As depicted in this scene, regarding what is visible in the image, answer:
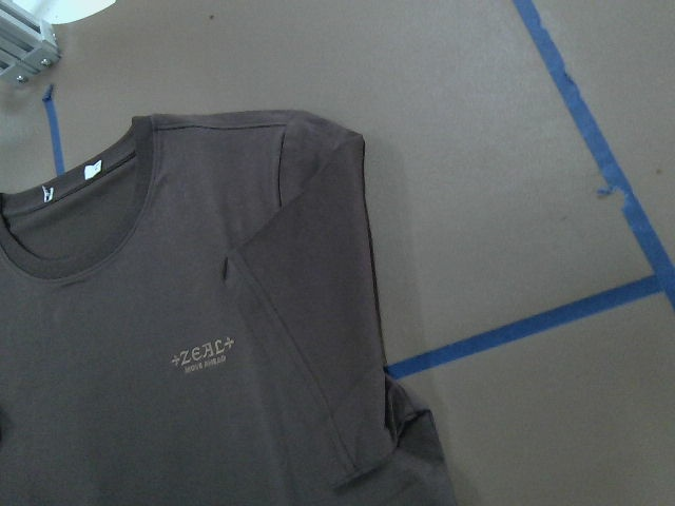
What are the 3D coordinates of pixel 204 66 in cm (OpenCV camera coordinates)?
(-11.2, -15.4, 40.7)

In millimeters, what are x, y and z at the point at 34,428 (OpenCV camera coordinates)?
(-251, 146, 400)

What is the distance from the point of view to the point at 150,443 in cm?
35.8

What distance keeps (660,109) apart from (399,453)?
252 mm

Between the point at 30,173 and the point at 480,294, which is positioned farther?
the point at 30,173

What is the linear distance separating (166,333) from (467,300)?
8.82 inches

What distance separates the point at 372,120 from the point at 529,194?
0.118 m

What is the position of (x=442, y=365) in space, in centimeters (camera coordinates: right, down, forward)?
(6.3, 6.9, 29.6)

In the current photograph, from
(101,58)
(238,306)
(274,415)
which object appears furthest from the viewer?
(101,58)

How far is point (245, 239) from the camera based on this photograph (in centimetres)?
36.0

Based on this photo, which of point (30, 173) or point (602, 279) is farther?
point (30, 173)

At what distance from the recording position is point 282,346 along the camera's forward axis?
0.333 m

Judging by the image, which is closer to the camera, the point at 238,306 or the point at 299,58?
the point at 238,306

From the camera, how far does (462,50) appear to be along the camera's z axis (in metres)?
0.327

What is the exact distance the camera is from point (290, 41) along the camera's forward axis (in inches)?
14.95

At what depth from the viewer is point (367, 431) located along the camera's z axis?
30.0 cm

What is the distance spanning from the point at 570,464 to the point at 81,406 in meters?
0.351

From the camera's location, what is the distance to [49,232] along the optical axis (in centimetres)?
43.5

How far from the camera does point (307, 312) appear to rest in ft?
1.085

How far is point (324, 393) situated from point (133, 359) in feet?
0.529

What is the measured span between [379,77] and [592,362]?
0.229 meters

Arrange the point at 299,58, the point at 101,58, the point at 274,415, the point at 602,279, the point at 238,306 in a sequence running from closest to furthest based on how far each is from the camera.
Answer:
the point at 602,279 → the point at 274,415 → the point at 238,306 → the point at 299,58 → the point at 101,58

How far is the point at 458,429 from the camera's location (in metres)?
0.286
